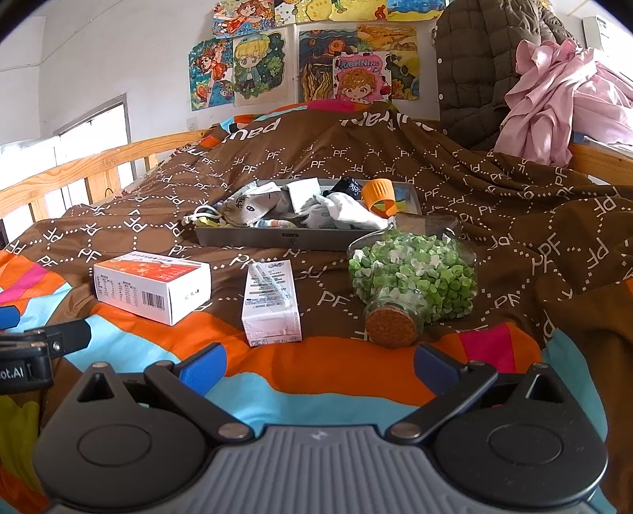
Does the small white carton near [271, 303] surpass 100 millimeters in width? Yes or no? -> No.
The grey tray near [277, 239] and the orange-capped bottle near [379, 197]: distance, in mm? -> 154 millimeters.
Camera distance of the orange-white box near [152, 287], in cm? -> 25.0 centimeters.
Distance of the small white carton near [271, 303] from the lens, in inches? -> 10.7 inches.
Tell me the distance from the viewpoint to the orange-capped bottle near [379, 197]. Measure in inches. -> 15.2 inches.
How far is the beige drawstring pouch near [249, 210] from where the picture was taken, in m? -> 0.415 meters.
